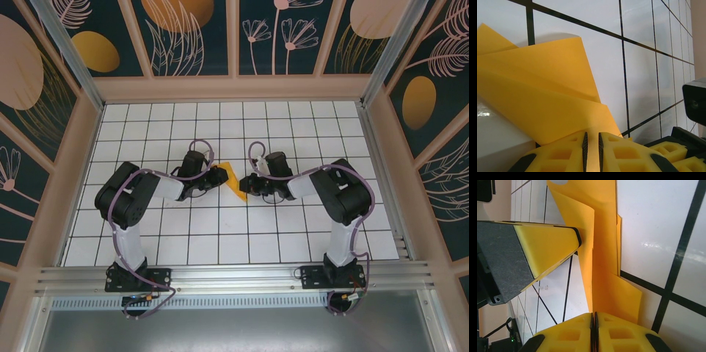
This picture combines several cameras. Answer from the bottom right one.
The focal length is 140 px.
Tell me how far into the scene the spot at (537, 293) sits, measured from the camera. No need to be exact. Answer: about 25 centimetres
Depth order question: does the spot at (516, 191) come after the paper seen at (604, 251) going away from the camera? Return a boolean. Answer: true
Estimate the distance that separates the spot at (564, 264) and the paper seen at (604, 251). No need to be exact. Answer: about 7 centimetres
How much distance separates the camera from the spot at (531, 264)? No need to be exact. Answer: about 9 centimetres
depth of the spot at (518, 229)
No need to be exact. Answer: about 8 centimetres
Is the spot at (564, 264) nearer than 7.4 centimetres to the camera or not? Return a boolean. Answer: false
